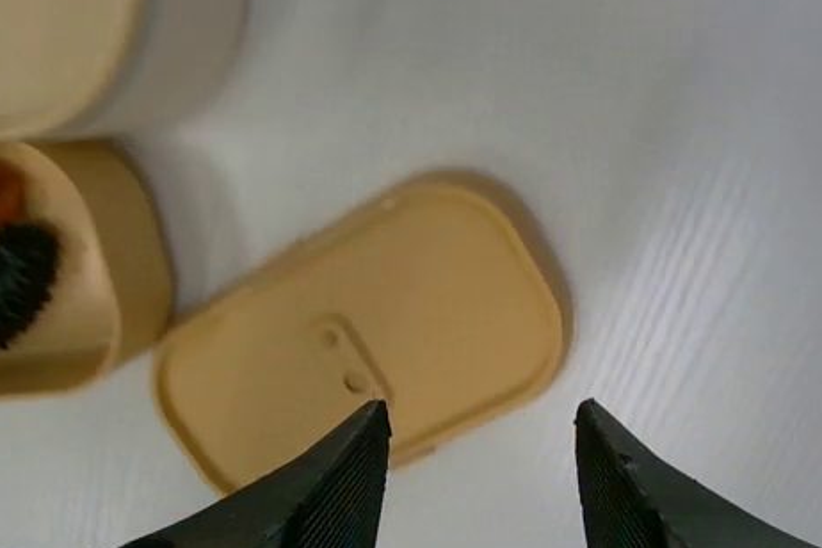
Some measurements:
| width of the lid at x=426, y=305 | 99 millimeters |
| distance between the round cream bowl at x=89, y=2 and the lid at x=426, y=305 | 146 millimeters |
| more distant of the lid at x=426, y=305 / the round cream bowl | the lid |
